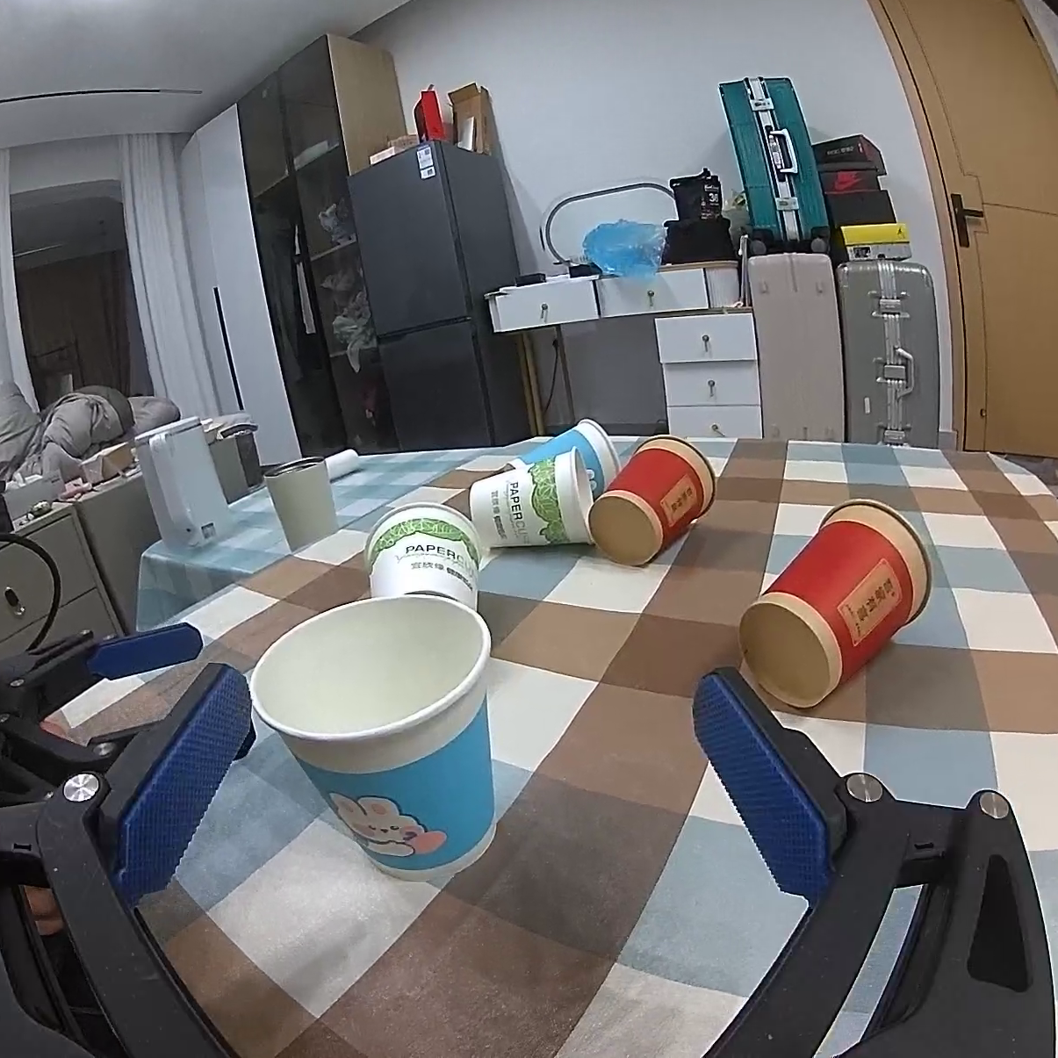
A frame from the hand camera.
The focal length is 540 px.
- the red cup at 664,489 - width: 6.2 cm
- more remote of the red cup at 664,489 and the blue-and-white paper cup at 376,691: the red cup
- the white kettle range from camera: 82.4 cm
